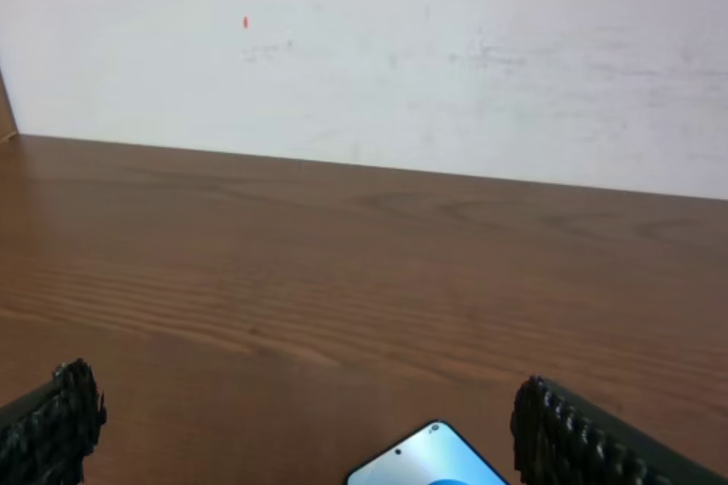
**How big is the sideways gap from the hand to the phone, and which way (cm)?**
The arm's lateral step to align the jaws with the phone is 6.6 cm to the right.

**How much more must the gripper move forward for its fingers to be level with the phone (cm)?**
Looking down the gripper's axis, the fingertips are behind the phone by 10.0 cm.

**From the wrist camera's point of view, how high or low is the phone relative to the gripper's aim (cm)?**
The TCP, moving up or down in the tool frame to center on the phone, needs to go 14.8 cm down.

